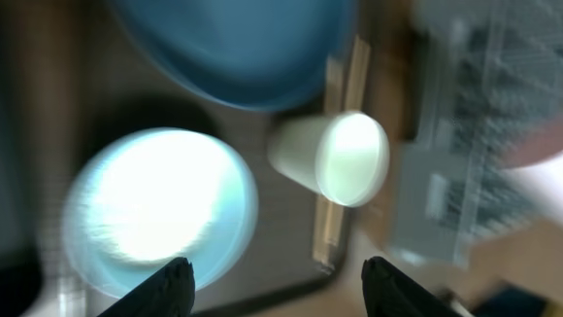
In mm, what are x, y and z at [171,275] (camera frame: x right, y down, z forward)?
(-29, 31, 82)

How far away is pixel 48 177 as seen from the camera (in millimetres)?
209

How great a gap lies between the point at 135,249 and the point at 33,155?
95mm

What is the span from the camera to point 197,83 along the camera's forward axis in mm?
232

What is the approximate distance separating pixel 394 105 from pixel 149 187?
0.328 metres

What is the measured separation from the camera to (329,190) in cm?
25.0

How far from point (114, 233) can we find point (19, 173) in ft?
0.232

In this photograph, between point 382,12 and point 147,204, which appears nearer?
point 147,204

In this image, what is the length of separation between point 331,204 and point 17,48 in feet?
1.034

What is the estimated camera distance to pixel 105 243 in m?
0.219

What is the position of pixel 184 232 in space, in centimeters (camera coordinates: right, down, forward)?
(-8.0, 6.2, 26.0)

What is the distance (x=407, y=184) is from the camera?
0.444 metres

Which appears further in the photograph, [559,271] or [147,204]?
[559,271]

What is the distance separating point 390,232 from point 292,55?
30.3 centimetres

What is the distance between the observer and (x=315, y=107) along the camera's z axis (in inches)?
13.48

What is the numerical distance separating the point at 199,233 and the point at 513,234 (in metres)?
0.812

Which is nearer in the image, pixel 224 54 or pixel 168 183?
pixel 168 183

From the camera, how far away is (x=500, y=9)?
1.174 feet

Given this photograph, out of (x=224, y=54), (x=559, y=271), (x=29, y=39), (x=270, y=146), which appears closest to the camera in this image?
(x=29, y=39)

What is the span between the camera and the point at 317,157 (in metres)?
0.249

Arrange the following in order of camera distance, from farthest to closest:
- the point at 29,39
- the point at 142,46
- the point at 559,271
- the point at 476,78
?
the point at 559,271 > the point at 476,78 > the point at 142,46 > the point at 29,39

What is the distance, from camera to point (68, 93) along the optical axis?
0.209 meters

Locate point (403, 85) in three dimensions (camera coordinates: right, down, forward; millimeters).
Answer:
(165, -99, 430)
